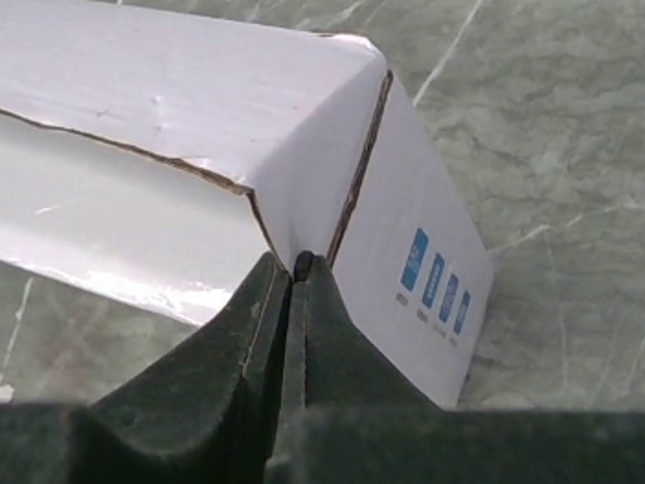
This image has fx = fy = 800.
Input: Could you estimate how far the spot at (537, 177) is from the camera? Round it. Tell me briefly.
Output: Along the camera's viewing axis, the spot at (537, 177) is 35 centimeters out.
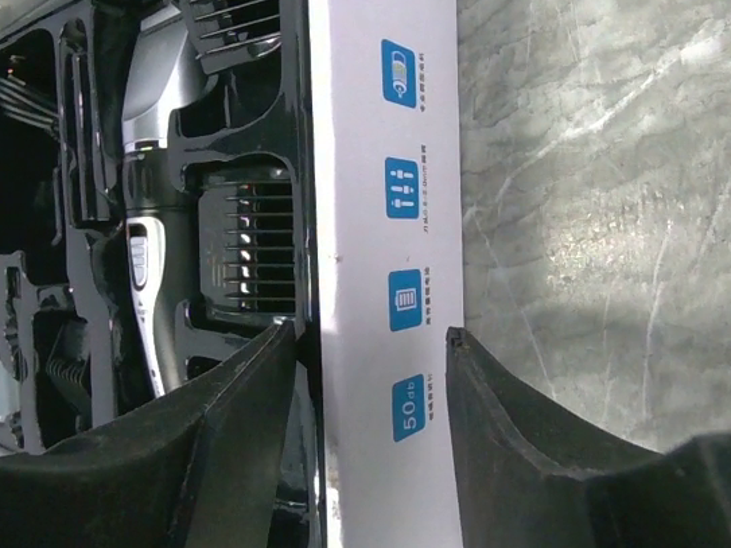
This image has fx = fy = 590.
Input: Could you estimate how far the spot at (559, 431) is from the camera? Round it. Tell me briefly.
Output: Along the camera's viewing axis, the spot at (559, 431) is 8 centimeters out.
